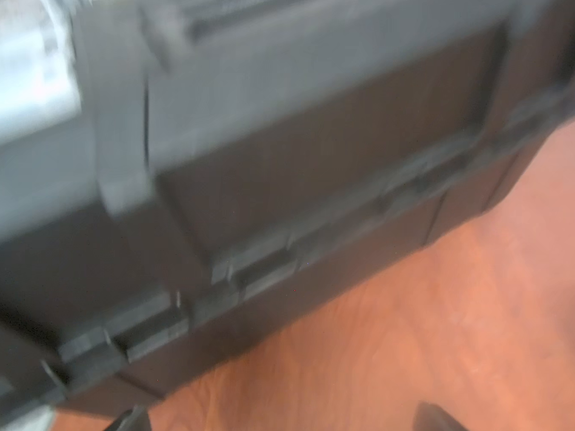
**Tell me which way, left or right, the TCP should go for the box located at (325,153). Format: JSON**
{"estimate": "right"}

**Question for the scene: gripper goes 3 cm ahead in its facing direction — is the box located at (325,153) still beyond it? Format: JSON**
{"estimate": true}

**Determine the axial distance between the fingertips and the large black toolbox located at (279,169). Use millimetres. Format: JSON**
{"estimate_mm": 61}

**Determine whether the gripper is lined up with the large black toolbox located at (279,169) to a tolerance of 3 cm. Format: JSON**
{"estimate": false}

